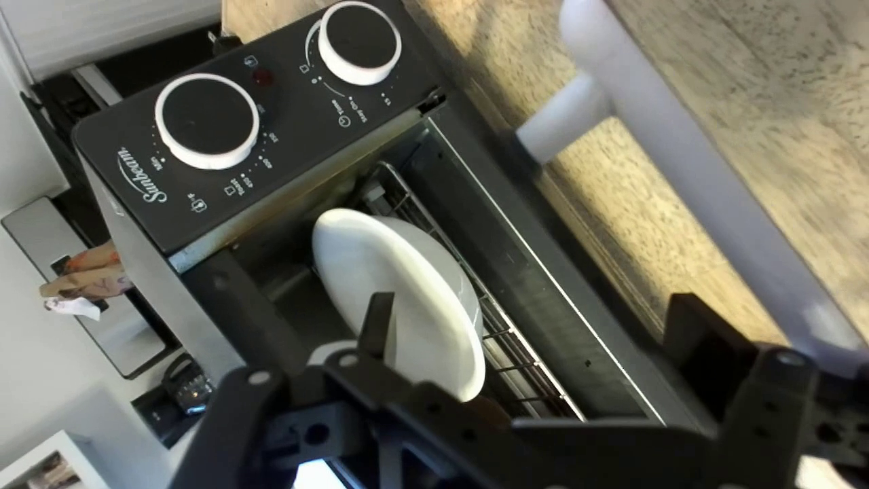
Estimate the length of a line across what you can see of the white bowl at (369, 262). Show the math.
Physical size ≈ 13.3 cm
Opposite edges: (317, 222), (481, 386)
Size in pixels = sqrt((481 - 317)^2 + (386 - 222)^2) = 232 px
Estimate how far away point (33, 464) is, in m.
1.611
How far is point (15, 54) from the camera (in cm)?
135.5
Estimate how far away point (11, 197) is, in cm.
174.7
